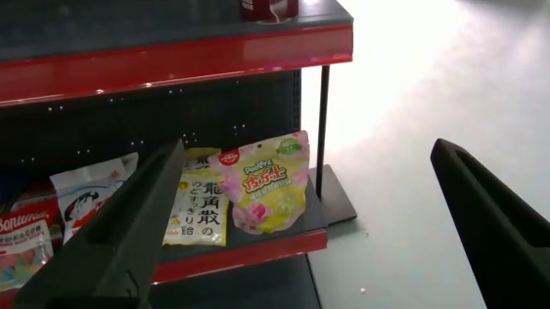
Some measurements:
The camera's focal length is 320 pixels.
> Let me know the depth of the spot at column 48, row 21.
0.38 m
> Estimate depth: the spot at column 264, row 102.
0.80 m
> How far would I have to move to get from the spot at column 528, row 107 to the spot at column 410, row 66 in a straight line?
0.70 m
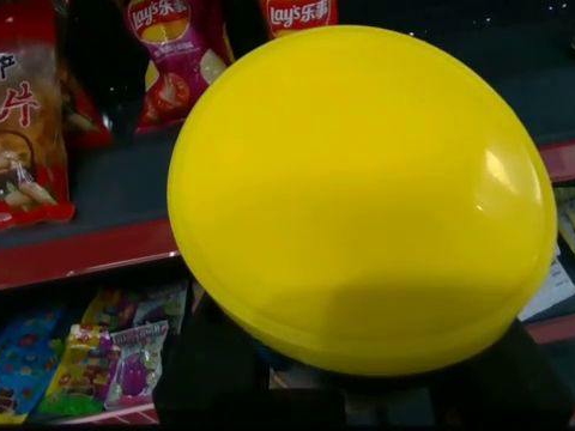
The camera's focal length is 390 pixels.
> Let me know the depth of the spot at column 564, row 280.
0.70 m
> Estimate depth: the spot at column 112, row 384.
0.70 m
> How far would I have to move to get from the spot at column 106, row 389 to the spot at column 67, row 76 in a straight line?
0.52 m
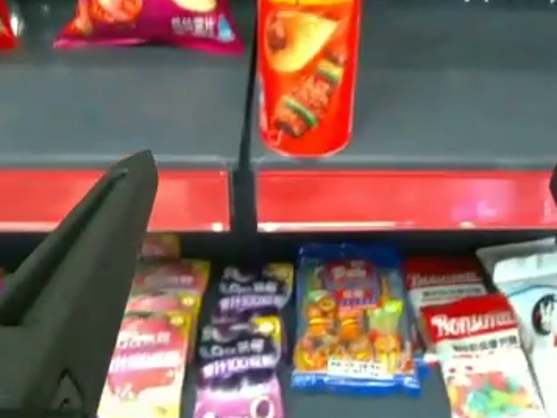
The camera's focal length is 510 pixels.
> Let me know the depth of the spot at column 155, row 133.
0.36 m
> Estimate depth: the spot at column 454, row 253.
0.81 m
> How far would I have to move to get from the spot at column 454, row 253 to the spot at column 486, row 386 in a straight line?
0.23 m
